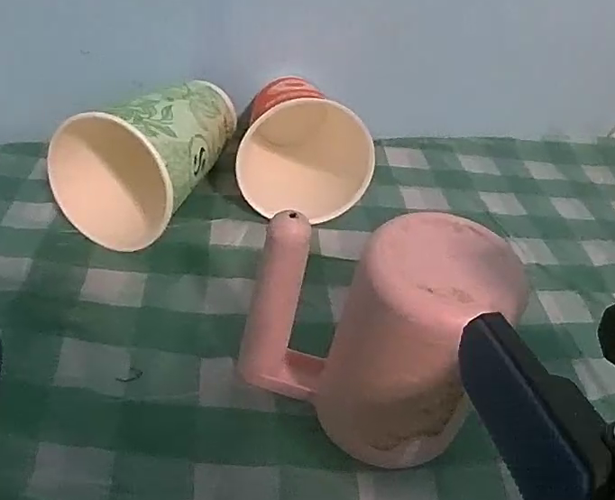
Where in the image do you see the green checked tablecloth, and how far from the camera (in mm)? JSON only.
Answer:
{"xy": [141, 494], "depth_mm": 210}

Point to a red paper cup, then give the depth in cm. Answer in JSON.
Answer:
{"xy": [302, 160], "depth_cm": 38.8}

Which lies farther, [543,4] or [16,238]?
[543,4]

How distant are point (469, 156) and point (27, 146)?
378 millimetres

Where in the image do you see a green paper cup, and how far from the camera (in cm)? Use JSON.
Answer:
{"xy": [132, 169], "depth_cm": 36.6}

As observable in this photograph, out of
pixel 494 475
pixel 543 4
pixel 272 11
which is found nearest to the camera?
pixel 494 475

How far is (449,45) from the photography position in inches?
17.15

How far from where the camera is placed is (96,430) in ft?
0.751

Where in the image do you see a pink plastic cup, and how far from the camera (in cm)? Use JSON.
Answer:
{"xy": [419, 340], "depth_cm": 19.0}

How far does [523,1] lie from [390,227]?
0.325 metres

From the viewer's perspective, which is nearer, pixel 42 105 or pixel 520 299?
pixel 520 299

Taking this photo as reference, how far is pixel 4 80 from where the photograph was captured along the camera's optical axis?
1.221 feet

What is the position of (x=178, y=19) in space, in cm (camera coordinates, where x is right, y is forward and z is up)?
(-9.4, 37.5, 16.9)

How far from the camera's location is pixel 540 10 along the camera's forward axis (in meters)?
0.428

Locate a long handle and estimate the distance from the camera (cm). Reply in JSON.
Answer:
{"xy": [275, 313], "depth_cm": 23.4}

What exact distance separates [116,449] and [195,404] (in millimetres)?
44

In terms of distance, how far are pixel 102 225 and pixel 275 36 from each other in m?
0.194

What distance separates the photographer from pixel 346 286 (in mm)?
332

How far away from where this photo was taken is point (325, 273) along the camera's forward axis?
13.30 inches

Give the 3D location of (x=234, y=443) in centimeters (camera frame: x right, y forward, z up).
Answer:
(-3.0, 23.9, -8.8)

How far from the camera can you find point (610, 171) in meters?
0.492

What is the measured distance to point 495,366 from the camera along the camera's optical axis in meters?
0.103
